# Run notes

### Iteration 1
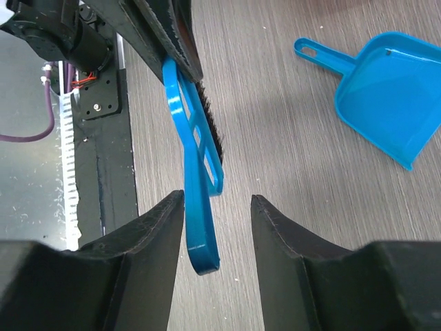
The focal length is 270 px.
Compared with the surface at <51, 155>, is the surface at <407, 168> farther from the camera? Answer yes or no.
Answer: No
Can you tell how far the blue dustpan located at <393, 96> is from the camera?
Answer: 0.306 m
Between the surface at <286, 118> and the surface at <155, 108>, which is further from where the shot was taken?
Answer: The surface at <155, 108>

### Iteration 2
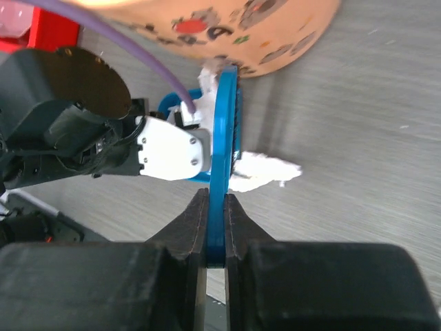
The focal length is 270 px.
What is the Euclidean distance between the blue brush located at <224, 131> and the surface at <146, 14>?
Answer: 0.078 m
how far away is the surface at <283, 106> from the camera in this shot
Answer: 0.325 m
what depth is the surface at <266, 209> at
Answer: 0.342 m
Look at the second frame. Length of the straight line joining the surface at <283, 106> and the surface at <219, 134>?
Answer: 0.207 m
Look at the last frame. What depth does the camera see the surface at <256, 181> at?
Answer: 0.341 m

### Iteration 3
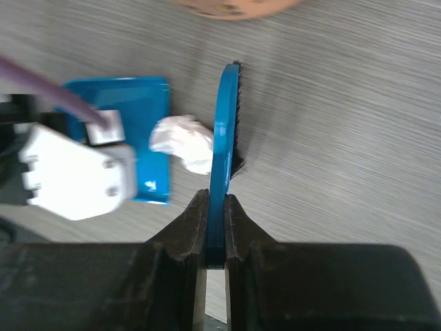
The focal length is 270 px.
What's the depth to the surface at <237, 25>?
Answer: 0.229 m
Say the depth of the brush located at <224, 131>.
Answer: 0.138 m
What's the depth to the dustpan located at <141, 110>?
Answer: 0.267 m
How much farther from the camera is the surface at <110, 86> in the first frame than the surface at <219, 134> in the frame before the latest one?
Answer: 0.267 m
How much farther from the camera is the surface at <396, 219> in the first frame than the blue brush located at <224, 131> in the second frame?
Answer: 0.151 m
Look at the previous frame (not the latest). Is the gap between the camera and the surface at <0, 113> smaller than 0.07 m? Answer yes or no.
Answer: No
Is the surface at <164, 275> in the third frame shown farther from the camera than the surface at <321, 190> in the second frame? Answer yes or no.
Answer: No
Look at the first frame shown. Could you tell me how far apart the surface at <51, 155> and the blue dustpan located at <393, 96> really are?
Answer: 0.495 m
